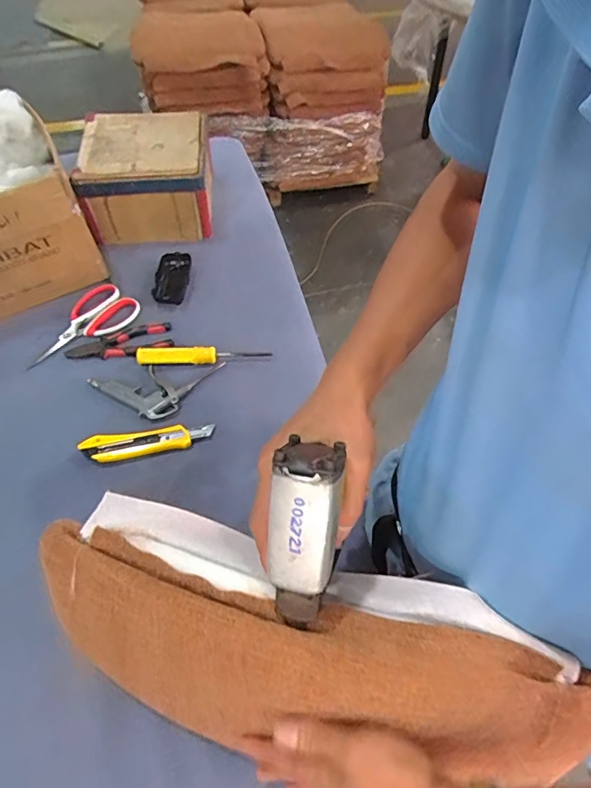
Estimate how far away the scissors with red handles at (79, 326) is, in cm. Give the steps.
Edge pixels: (31, 363), (135, 317)
Real size across the view ≈ 18.0 cm
Size in the image = sqrt((135 - 31)^2 + (363 - 317)^2) = 114 px
Focal length ≈ 470 px
Depth = focal length * real size / size in the image = 470 * 18.0 / 114 = 74.2 cm
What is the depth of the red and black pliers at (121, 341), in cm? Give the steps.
Edge pixels: (67, 358), (171, 324)
Real size across the view ≈ 16.8 cm
Size in the image = sqrt((171 - 67)^2 + (358 - 324)^2) = 109 px
Depth = focal length * real size / size in the image = 470 * 16.8 / 109 = 72.4 cm
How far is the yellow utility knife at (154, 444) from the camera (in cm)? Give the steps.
Edge pixels: (77, 449), (213, 433)
Real size across the view ≈ 18.2 cm
Size in the image = sqrt((213 - 77)^2 + (449 - 433)^2) = 137 px
Depth = focal length * real size / size in the image = 470 * 18.2 / 137 = 62.4 cm
